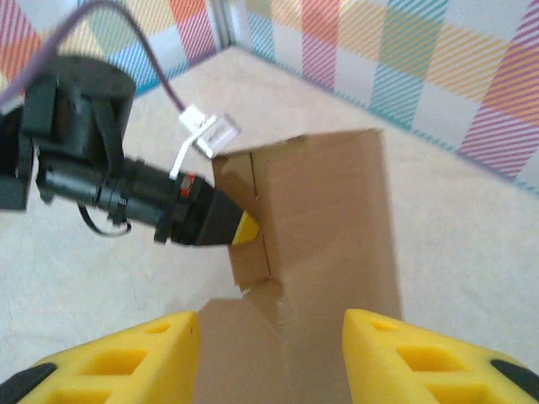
my fingertips and the box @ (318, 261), less than 9.9 centimetres apart?
Options: Yes | No
Yes
